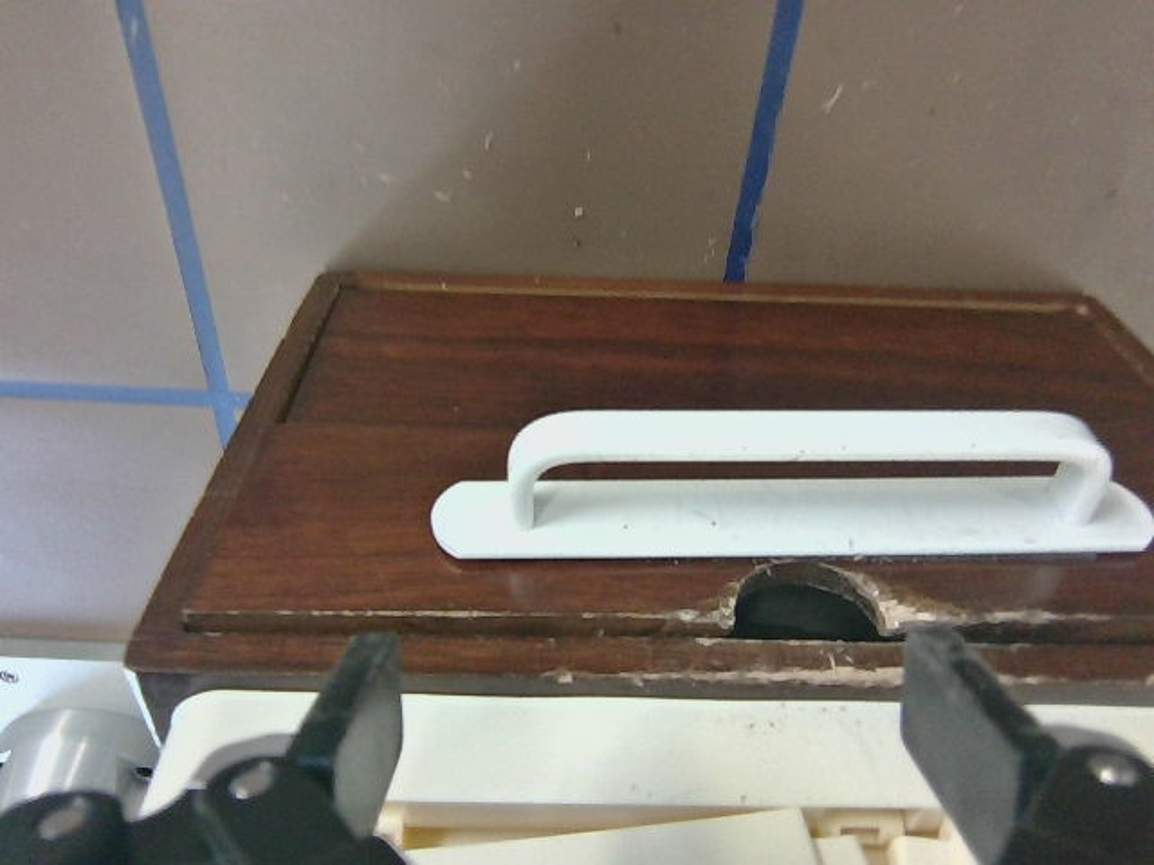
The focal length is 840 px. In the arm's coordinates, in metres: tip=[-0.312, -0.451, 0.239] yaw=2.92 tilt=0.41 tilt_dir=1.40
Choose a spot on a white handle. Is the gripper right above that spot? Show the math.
White handle: at (574, 437)
Going straight down, the gripper lands at: (631, 410)
Error right in the image ≈ -0.015 m
Error up in the image ≈ -0.003 m
Image right, in the arm's axes = (cos(yaw), sin(yaw)) = (cos(2.92), sin(2.92)) = (-0.976, 0.220)
Image up, in the arm's axes = (-sin(yaw), cos(yaw)) = (-0.220, -0.976)
Move = error right * image right + error up * image up = -0.015 * (-0.976, 0.220) + (-0.003) * (-0.220, -0.976) = (0.015, 0.000) m
Goal = tip + move = (-0.312, -0.451) + (0.015, 0.000) = (-0.297, -0.451) m
Distance to move = sqrt(0.015^2 + 0.000^2) = 0.015 m
Lined up (within 0.02 m)? 0.015 < 0.02, so yes
